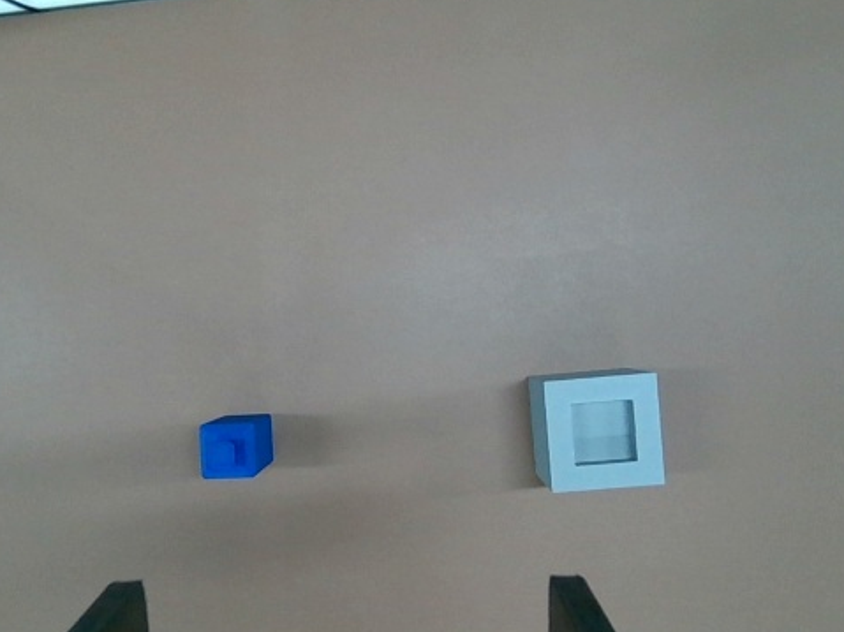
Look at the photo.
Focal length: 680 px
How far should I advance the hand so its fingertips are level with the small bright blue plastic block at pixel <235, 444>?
402 mm
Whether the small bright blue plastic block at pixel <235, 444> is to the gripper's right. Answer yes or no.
no
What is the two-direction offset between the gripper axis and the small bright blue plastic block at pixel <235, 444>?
left: 127 mm and down: 85 mm
